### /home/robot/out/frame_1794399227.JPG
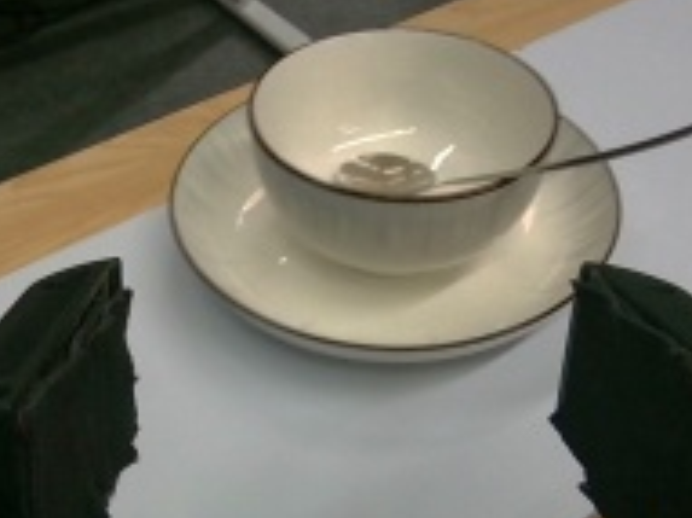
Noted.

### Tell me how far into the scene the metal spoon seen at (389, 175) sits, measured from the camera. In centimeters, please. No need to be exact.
About 33 cm from the camera.

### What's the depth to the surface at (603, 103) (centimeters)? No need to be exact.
About 43 cm from the camera.

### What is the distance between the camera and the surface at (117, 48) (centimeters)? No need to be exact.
Looks like 178 cm.

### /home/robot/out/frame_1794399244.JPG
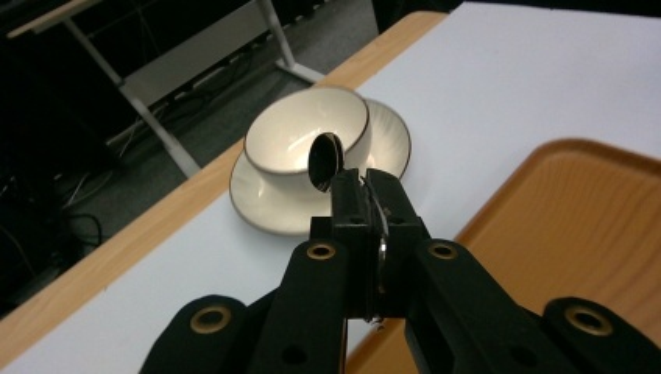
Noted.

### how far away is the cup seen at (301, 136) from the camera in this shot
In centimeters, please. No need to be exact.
Roughly 34 cm.

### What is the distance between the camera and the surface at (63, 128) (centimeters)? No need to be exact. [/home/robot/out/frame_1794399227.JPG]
Roughly 156 cm from the viewpoint.

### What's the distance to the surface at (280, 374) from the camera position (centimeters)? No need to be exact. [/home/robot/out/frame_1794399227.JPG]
Roughly 30 cm from the viewpoint.

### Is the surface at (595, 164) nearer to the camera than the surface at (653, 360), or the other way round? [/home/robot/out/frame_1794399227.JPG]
Looks like the surface at (653, 360).

